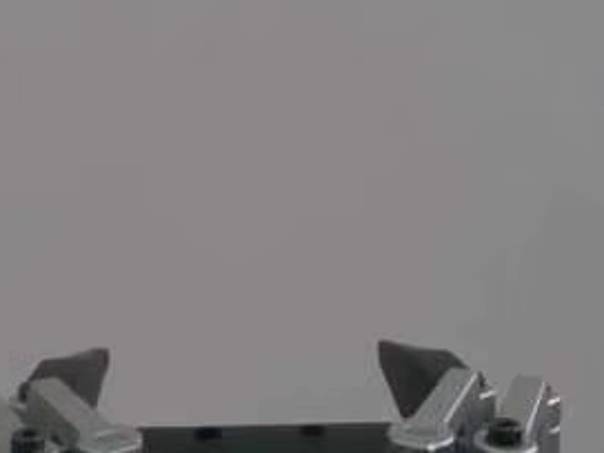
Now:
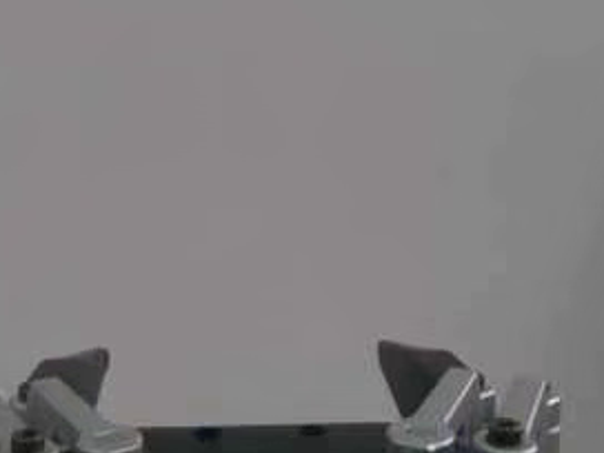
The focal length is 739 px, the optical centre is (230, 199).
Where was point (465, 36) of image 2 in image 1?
[496, 181]
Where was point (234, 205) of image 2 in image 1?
[230, 380]
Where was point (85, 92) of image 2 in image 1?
[62, 246]
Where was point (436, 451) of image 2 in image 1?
on the gripper
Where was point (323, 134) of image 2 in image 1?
[334, 295]
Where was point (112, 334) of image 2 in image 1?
out of view
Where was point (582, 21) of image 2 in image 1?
out of view
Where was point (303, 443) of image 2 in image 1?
on the gripper
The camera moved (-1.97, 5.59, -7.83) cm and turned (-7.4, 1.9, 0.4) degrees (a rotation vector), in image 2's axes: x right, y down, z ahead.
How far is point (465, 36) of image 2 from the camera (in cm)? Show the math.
Match in image 1: (496, 181)
Lens distortion: small
Corrected for the turn = (496, 181) rotated by (7.4, -1.9, -0.4) degrees = (471, 84)
Shift in y = 84 - 36 = 48 px
Pixels from centre = 84 - 199 = -115 px
Depth = (focal length × move down - pixels from centre × move ahead) / shift = (739 × 5.59 - (-115) × (-7.83)) / 48 = (4131.01 - 900.45) / 48 = 3230.56 / 48 = 67.3 cm
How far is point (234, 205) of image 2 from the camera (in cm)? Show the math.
Match in image 1: (230, 380)
Lens distortion: small
Corrected for the turn = (230, 380) rotated by (7.4, -1.9, -0.4) degrees = (207, 282)
Shift in y = 282 - 205 = 77 px
Pixels from centre = 282 - 199 = 83 px
Depth = (focal length × move down - pixels from centre × move ahead) / shift = (739 × 5.59 - 83 × (-7.83)) / 77 = (4131.01 - (-649.89)) / 77 = 4780.9 / 77 = 62.1 cm
